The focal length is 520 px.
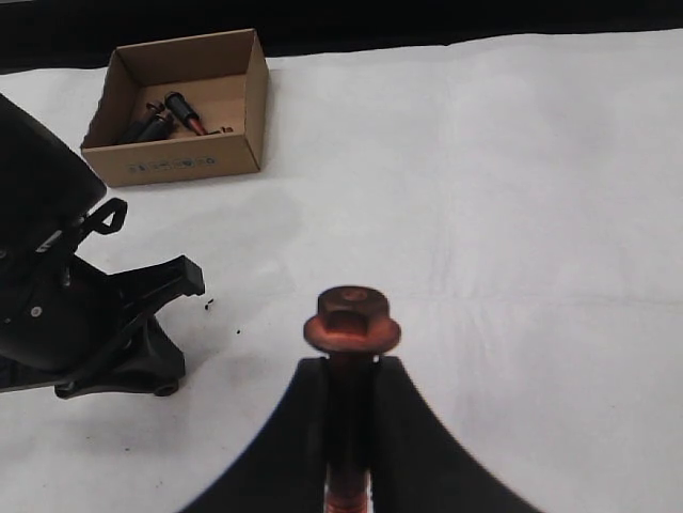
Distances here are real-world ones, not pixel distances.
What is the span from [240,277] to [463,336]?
182 millimetres

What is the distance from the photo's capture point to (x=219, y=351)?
395 millimetres

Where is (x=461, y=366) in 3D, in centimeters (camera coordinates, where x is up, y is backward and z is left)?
(-9.2, -36.7, -8.0)

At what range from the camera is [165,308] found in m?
0.419

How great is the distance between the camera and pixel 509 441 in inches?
13.30

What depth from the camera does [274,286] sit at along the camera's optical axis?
42.0 cm

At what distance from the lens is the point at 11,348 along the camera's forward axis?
9.53 inches

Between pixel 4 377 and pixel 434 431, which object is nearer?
pixel 434 431

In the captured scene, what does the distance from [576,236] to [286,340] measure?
23.8 cm

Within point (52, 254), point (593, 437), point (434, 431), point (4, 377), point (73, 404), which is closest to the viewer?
point (434, 431)

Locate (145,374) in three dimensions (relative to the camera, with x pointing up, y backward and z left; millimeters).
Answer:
(-88, -329, 126)

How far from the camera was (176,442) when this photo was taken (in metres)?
0.363

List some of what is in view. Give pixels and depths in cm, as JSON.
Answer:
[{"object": "cardboard box", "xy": [176, 162], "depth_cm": 46.9}]

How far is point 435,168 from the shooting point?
0.464 meters

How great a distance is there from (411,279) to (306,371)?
1.014ft

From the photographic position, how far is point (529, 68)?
51.5 centimetres

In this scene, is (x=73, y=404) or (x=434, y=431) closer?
(x=434, y=431)

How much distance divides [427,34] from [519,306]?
32.1 centimetres
